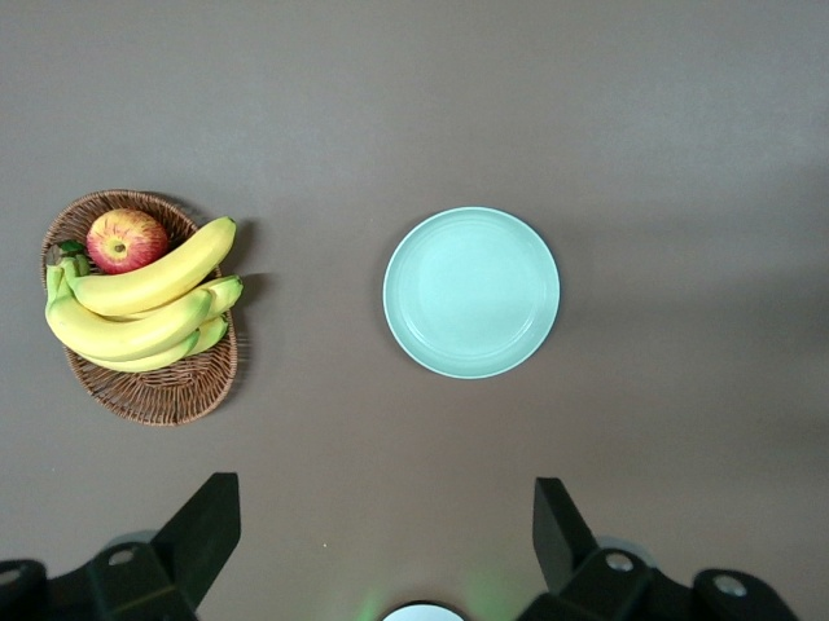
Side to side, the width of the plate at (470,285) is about 7.8 inches.
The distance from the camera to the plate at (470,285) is 23.1 inches.
